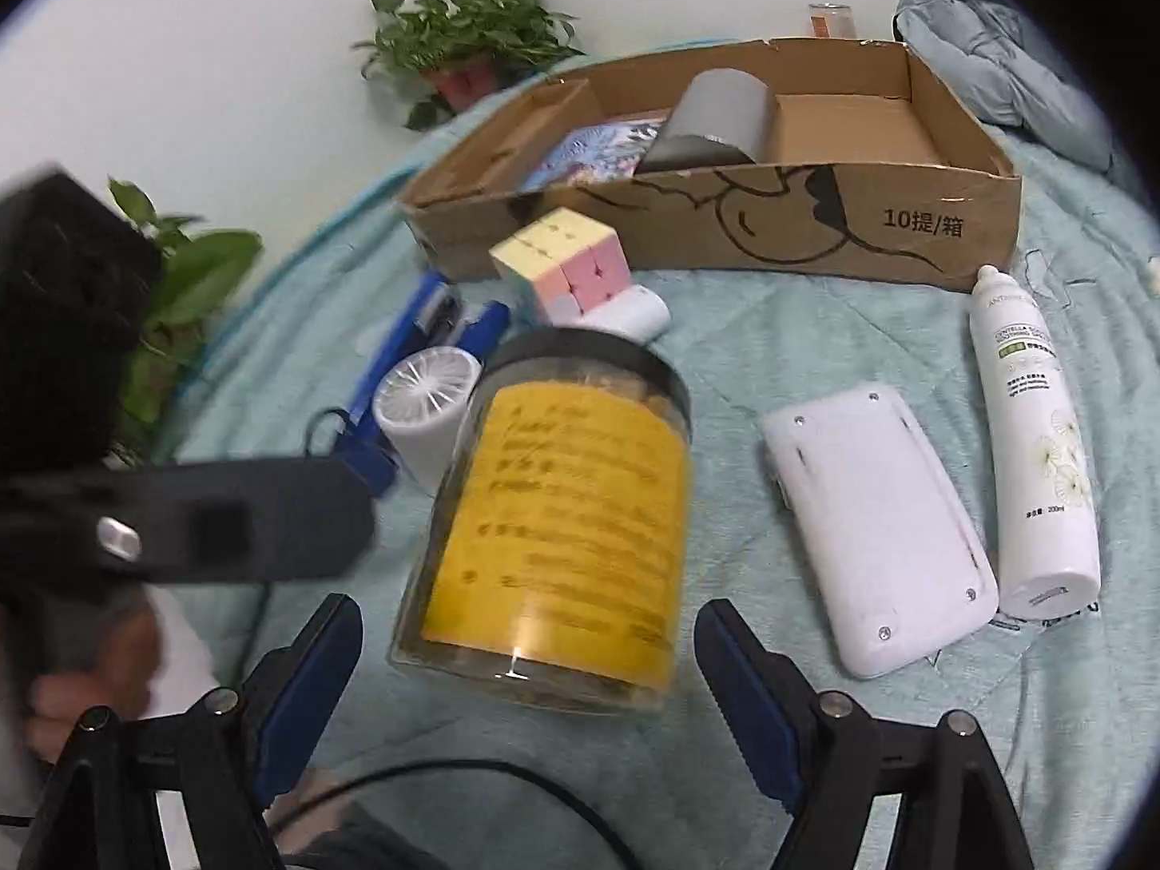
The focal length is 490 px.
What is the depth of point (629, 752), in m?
0.14
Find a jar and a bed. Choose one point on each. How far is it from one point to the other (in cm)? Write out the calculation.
Jar: at (548, 519), depth ≈ 11.5 cm
Bed: at (800, 359), depth ≈ 20.6 cm
Difference in the image plane ≈ 14.1 cm
Depth difference = 20.6 - 11.5 = 9.1 cm
Distance = √(difference in the image plane² + depth difference²) = √(14.1² + 9.1²) = 16.8 cm
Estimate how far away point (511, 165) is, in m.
0.35
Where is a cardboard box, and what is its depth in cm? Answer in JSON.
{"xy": [760, 232], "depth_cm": 22.4}
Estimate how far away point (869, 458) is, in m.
0.15
